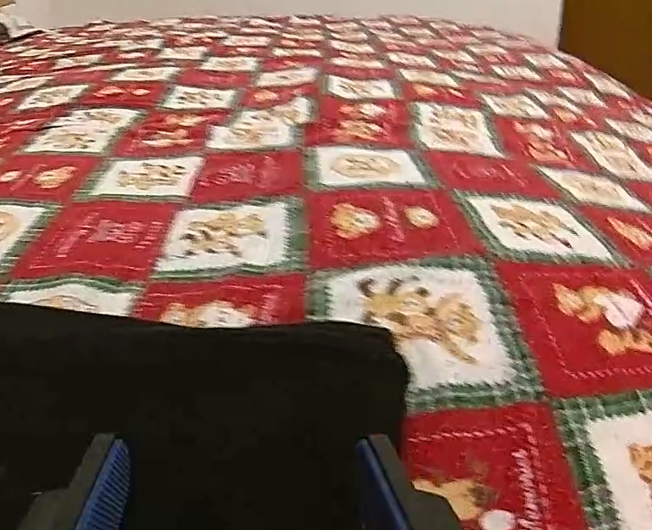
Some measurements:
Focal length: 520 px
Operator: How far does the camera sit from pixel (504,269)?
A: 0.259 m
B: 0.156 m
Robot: A
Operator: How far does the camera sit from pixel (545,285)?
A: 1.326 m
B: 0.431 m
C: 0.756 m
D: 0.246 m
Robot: D
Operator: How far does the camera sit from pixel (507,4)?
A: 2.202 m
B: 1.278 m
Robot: A
